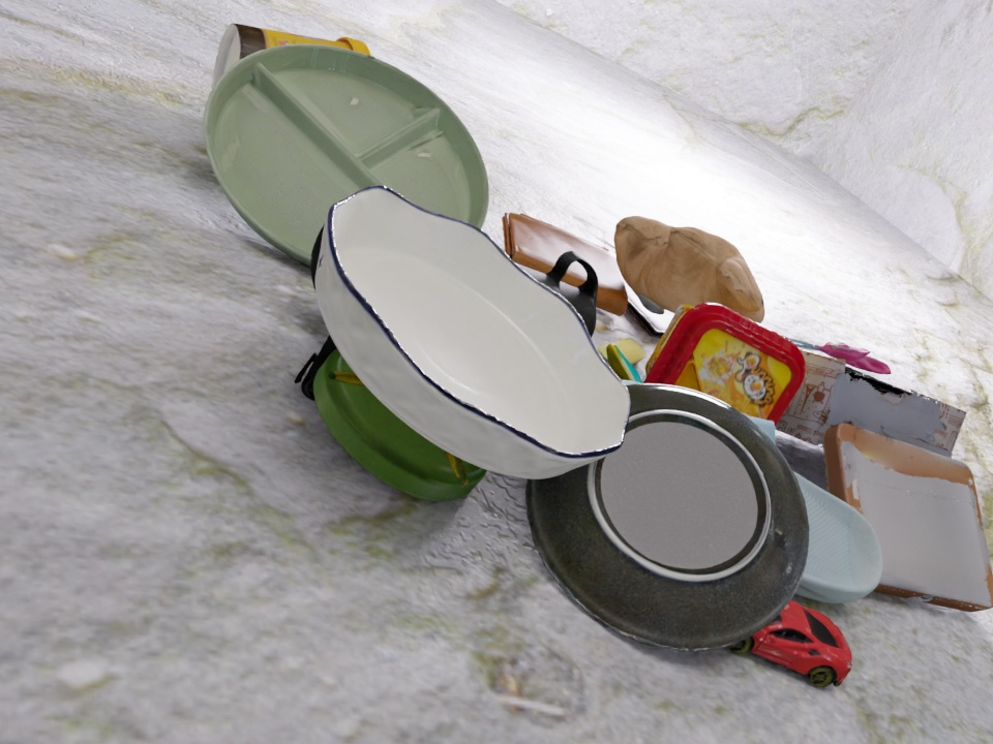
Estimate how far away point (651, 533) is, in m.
0.558
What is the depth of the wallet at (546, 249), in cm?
96.9
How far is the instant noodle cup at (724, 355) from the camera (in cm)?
81.2
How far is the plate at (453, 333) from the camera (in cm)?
53.4
